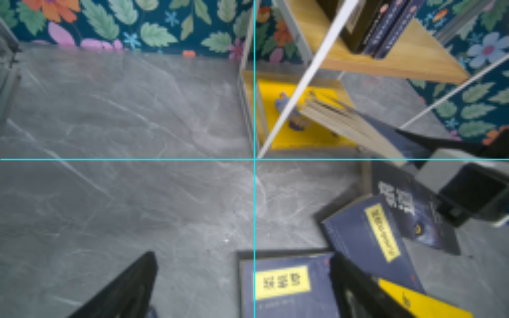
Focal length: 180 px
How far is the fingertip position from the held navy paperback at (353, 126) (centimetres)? 18cm
